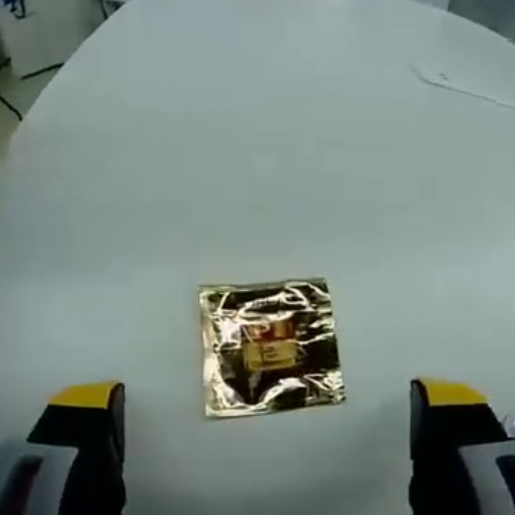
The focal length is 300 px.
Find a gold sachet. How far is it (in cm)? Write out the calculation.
Location: (271, 360)
Endpoints: (204, 352), (336, 343)
Size in the image = sqrt((336 - 204)^2 + (352 - 343)^2) = 132 px
True size: about 6.4 cm
Depth = focal length * true size / size in the image = 300 * 6.4 / 132 = 14.5 cm
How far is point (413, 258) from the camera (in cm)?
16.6
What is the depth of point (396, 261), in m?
0.165
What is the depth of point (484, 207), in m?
0.192
